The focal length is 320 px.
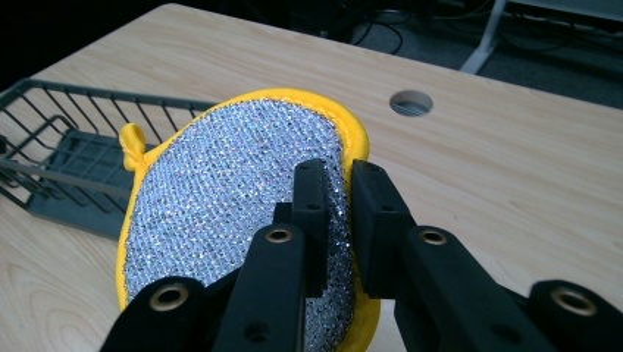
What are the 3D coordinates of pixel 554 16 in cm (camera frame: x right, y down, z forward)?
(118.9, -77.8, 154.8)

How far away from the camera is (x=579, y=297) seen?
0.055 meters

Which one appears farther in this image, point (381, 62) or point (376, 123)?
point (381, 62)

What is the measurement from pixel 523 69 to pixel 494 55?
153mm

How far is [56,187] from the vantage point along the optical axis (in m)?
0.308

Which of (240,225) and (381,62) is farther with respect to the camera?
(381,62)

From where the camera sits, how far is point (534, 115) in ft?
1.117

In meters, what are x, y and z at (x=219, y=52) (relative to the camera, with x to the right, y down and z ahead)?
(-0.141, -0.192, 0.493)

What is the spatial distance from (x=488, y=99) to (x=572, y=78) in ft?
4.397

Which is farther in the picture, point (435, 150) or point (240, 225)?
point (435, 150)

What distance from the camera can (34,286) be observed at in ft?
0.899

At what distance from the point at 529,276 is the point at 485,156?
0.121 m

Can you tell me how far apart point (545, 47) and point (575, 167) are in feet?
5.124

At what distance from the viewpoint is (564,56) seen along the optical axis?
55.75 inches

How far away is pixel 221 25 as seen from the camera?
54.9 cm

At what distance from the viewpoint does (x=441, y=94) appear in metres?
0.376

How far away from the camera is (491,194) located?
286 mm
